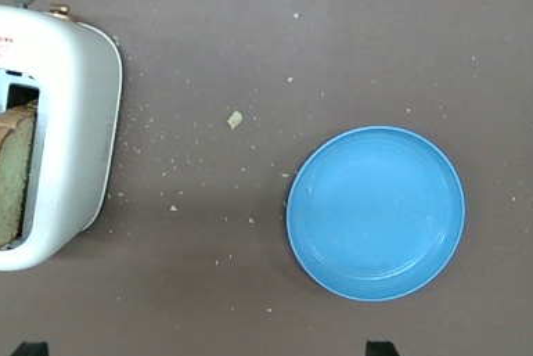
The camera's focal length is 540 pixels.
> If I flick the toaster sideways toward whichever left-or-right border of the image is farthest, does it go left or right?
Right.
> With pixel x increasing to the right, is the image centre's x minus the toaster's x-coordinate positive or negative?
Positive.
